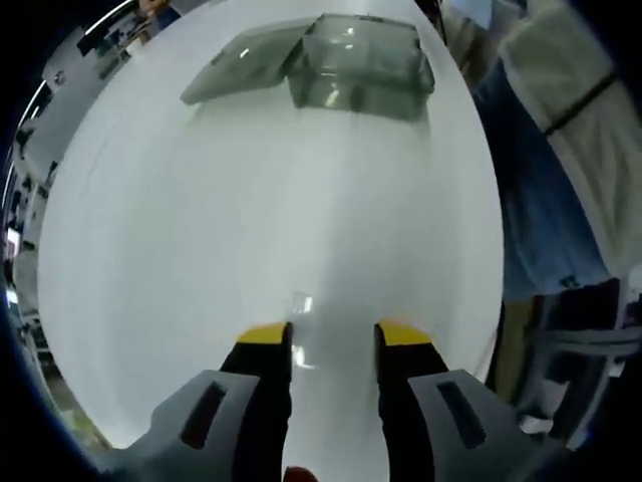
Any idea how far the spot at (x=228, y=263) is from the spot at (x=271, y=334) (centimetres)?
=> about 6.9 centimetres
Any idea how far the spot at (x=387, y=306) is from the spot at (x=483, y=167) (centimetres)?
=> about 15.2 centimetres
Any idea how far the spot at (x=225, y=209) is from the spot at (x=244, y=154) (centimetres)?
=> about 4.9 centimetres
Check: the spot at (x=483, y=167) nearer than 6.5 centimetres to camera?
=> no
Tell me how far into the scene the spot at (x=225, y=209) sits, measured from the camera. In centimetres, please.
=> about 14.5 centimetres
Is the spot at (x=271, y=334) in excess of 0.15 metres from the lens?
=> no
